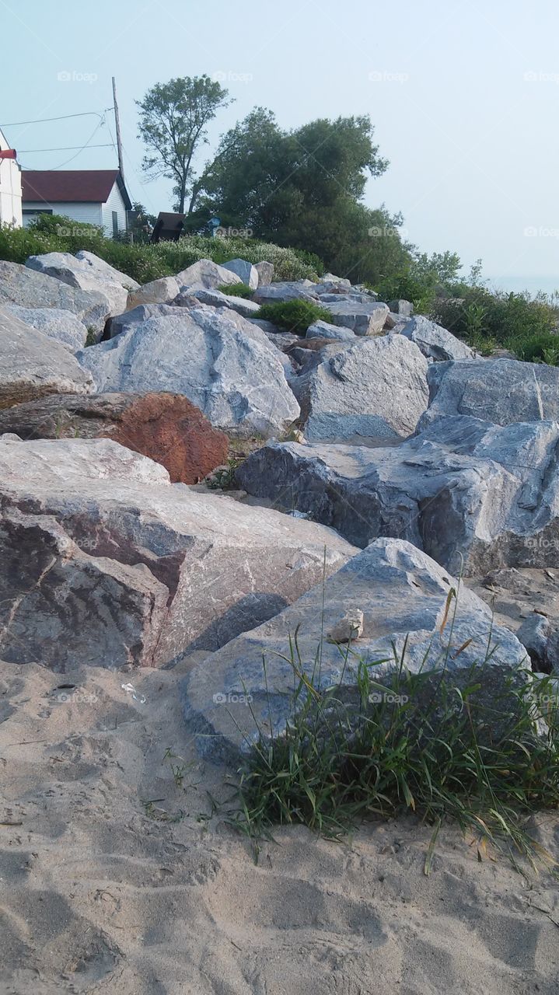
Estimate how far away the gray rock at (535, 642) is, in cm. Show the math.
Opposite edges: (534, 612), (534, 670)
Real size ≈ 22.5 cm
Apparent size = 670 - 612 = 58 px
Focal length ≈ 760 px
Distance = focal length · real size / apparent size = 760 · 22.5 / 58 = 294.8 cm
